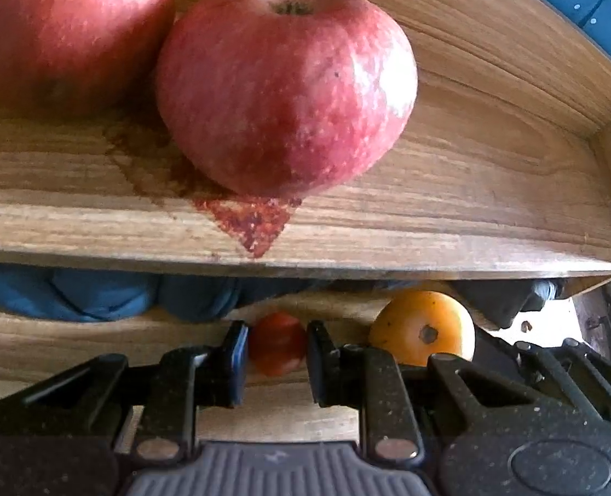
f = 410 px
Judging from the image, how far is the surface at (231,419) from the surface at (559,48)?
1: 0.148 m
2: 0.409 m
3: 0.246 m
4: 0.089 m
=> 3
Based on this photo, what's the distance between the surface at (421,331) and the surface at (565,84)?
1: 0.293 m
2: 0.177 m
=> 2
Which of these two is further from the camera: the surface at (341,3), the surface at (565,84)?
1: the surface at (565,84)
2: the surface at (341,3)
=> 1
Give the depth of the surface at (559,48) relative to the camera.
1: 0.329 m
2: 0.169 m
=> 2
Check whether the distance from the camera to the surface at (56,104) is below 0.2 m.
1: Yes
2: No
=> 1
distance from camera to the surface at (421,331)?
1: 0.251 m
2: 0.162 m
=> 2
